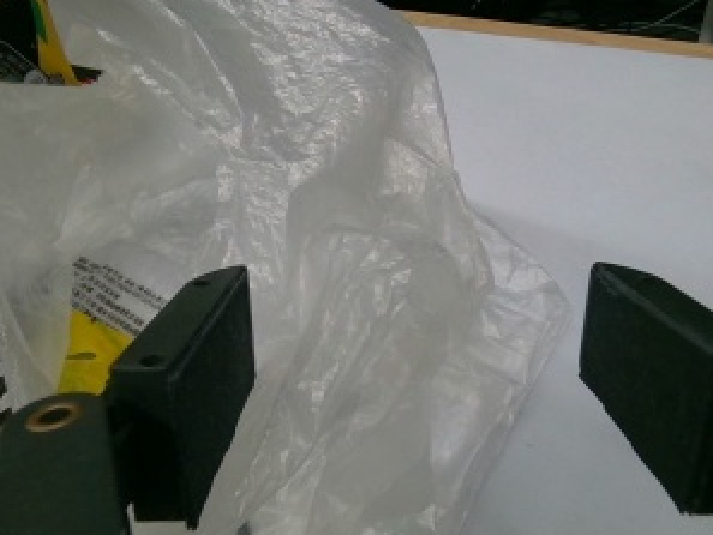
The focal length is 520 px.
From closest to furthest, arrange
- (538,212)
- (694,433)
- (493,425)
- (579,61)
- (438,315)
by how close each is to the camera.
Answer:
(694,433)
(493,425)
(438,315)
(538,212)
(579,61)

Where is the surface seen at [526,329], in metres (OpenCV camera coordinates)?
(0.069, 0.025, 0.210)

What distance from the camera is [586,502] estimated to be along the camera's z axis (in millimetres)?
166

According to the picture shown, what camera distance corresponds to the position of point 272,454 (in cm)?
19.6

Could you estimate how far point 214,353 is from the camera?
0.081 m

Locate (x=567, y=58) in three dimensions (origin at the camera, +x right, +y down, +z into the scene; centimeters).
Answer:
(14.9, -14.7, 35.9)

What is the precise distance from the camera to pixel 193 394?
0.073 meters

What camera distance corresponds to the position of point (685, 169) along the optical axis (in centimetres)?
26.1

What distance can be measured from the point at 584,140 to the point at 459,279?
0.446 feet

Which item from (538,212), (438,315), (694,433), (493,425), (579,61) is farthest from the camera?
(579,61)

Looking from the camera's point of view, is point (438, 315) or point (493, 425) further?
point (438, 315)

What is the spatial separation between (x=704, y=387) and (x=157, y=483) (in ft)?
0.243

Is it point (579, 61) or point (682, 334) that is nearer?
point (682, 334)

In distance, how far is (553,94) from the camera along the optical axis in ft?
1.090

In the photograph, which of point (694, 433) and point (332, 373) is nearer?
point (694, 433)

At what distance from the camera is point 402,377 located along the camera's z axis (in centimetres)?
20.7

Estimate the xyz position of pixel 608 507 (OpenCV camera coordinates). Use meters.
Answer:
(0.081, 0.077, 0.164)

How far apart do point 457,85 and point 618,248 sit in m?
0.183

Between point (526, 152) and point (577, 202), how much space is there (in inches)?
2.01

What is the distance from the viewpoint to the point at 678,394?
7.3cm

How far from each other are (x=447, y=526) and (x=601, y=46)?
1.122 ft

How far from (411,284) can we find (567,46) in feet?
0.841

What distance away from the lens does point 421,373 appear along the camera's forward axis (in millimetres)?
207
